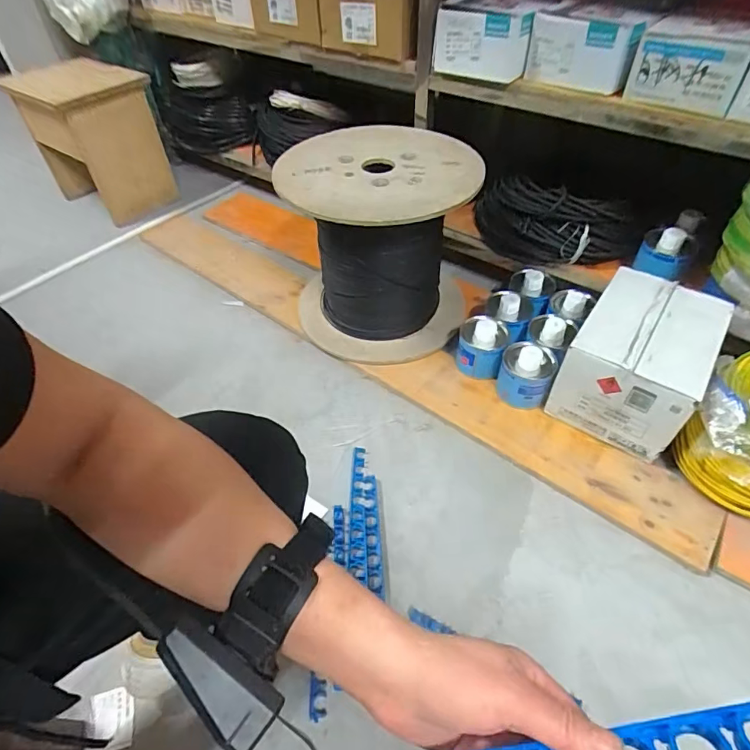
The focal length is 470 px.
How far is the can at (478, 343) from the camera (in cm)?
96.1
